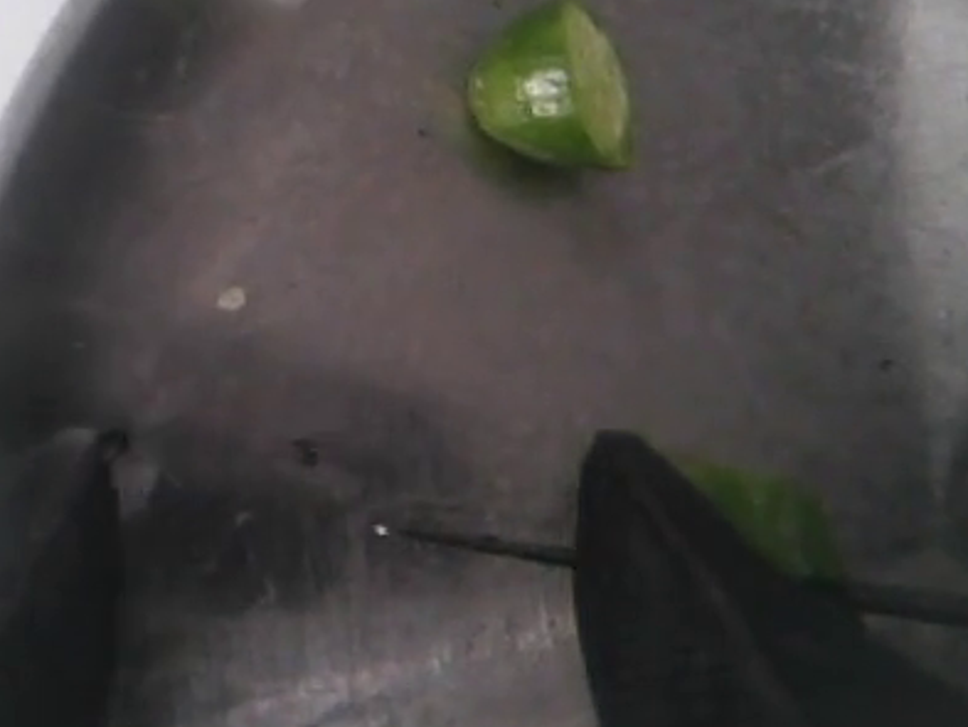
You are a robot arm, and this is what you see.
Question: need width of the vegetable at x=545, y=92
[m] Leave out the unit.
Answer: 0.020

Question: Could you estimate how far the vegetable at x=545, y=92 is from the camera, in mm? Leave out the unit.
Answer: 150

